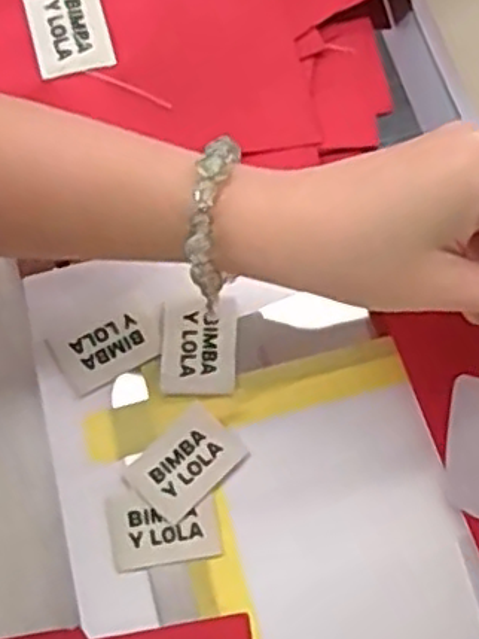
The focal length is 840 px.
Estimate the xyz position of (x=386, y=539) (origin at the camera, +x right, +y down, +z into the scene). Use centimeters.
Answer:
(6.7, 10.1, 37.3)

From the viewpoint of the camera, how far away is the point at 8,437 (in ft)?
1.367

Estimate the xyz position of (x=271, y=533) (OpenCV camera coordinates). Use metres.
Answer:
(0.015, 0.100, 0.382)

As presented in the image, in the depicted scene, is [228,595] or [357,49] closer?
[228,595]

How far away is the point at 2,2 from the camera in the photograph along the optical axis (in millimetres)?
422

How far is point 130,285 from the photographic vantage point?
415 millimetres

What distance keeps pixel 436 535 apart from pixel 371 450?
48 millimetres

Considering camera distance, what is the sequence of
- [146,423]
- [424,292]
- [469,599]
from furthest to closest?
[146,423]
[469,599]
[424,292]

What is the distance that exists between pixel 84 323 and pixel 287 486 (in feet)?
0.411

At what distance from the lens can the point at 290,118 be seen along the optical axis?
433 millimetres

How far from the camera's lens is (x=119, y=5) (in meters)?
0.422

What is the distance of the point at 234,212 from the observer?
11.77 inches

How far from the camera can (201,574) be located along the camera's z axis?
370 mm

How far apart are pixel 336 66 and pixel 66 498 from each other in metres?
0.259

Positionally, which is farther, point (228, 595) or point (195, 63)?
point (195, 63)

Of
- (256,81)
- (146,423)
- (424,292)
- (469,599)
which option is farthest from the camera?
(256,81)

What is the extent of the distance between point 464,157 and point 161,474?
0.654ft

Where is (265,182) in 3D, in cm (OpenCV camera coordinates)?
(1.0, -4.9, 30.8)

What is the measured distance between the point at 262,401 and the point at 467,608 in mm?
132

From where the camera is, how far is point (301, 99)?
17.27 inches

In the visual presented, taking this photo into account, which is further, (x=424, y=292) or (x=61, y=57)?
(x=61, y=57)

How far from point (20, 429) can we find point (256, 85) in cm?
20.8

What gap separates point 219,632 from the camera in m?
0.362
